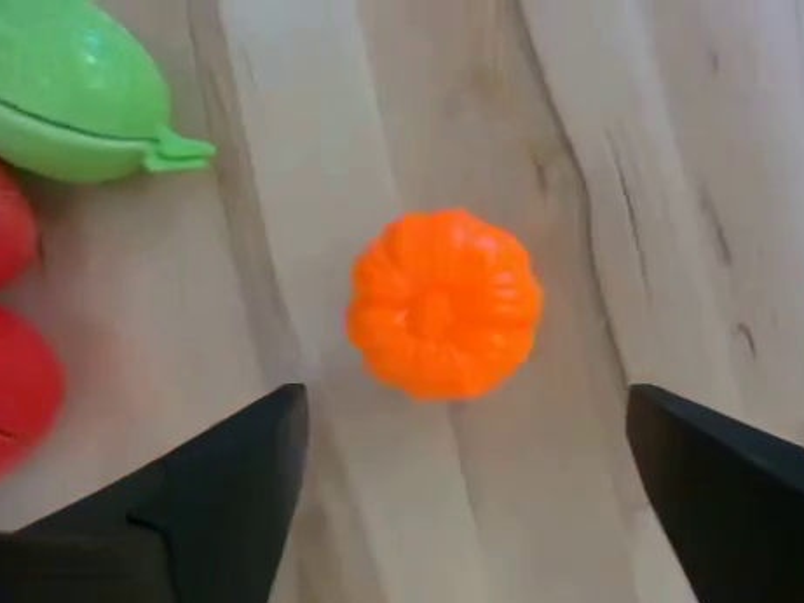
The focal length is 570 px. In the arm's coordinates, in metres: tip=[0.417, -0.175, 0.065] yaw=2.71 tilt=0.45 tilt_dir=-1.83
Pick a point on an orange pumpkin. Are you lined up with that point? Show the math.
Orange pumpkin: at (445, 302)
Spot straight below the gripper: (482, 395)
Gap right in the image ≈ -0.010 m
Gap up in the image ≈ 0.023 m
Image right, in the arm's axes = (cos(yaw), sin(yaw)) = (cos(2.71), sin(2.71)) = (-0.908, 0.418)
Image up, in the arm's axes = (-sin(yaw), cos(yaw)) = (-0.418, -0.908)
Move = gap right × image right + gap up × image up = -0.010 × (-0.908, 0.418) + 0.023 × (-0.418, -0.908) = (-0.001, -0.025) m
New position = tip + move = (0.417, -0.175) + (-0.001, -0.025) = (0.416, -0.200) m
Length of the move = √((-0.001)² + (-0.025)²) = 0.025 m
Lined up (within 0.02 m)? 0.025 ≥ 0.02, so no
